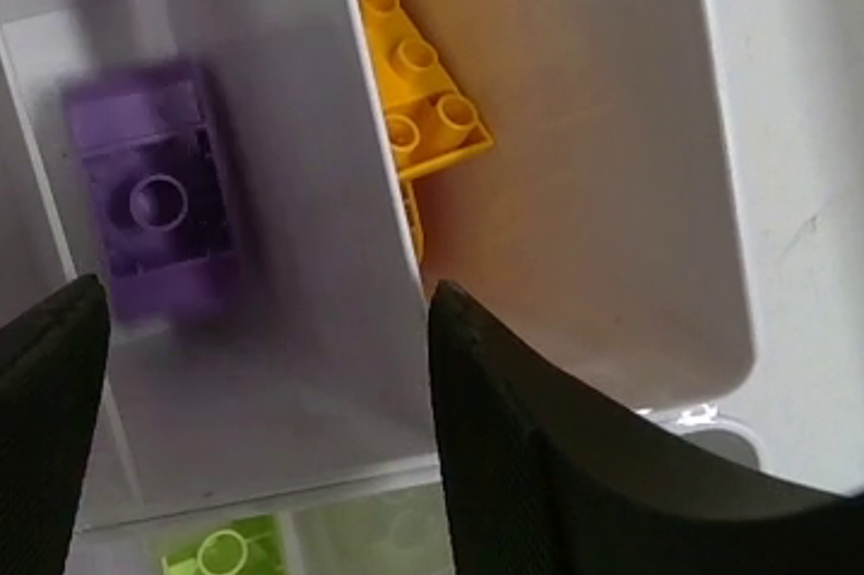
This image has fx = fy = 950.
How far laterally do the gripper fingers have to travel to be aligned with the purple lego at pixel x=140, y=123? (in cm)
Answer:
2.8cm to the left
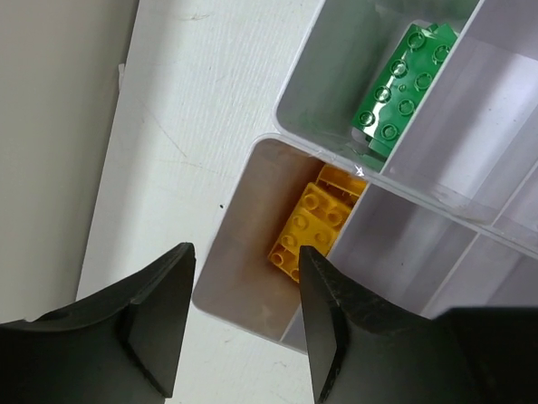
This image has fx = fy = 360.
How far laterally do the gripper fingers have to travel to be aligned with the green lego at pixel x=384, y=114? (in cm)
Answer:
8.0cm to the right
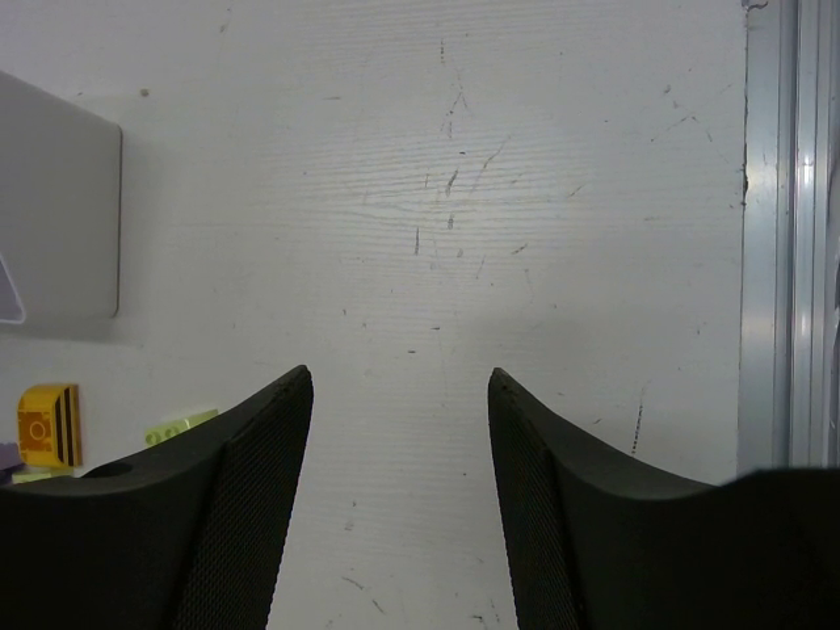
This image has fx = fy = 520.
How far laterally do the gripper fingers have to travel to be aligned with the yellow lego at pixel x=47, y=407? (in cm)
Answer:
26.5cm to the left
